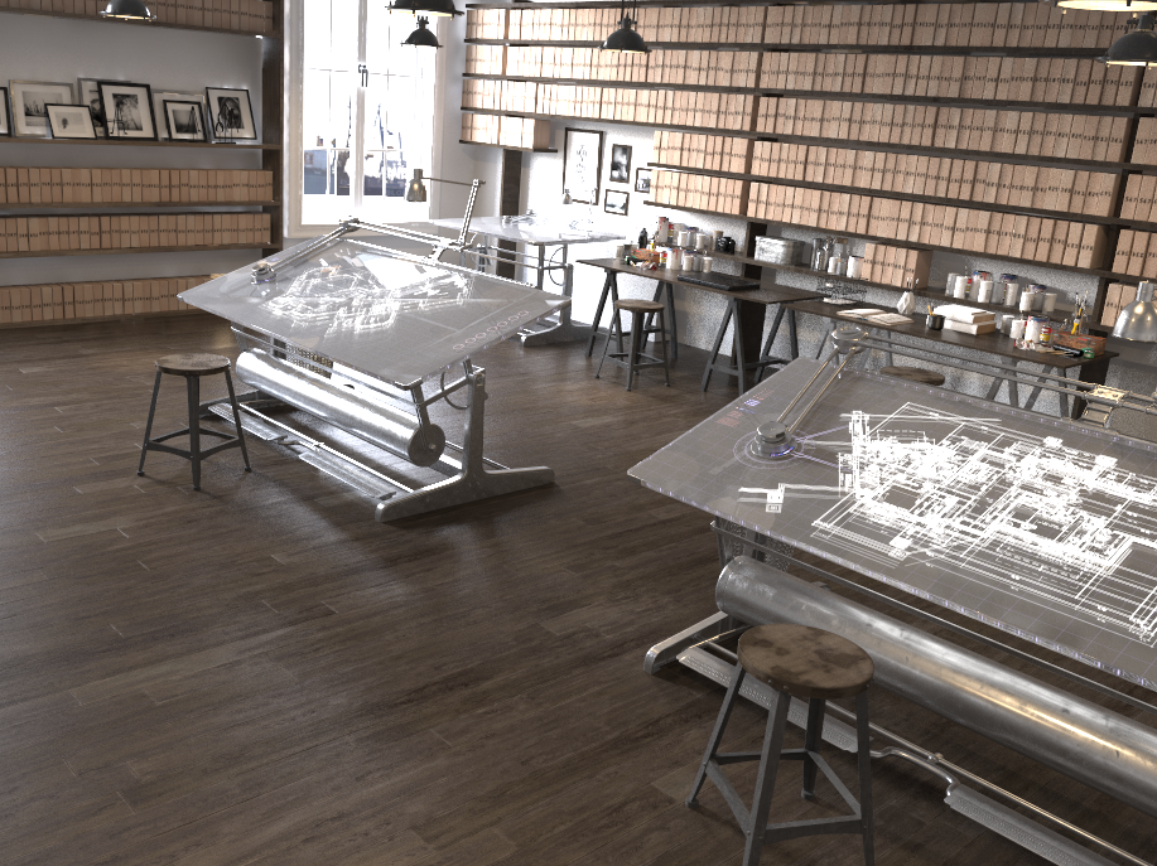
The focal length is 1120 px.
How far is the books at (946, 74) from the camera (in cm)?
633.5
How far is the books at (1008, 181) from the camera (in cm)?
616.8
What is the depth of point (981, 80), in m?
6.157
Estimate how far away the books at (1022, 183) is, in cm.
611.8
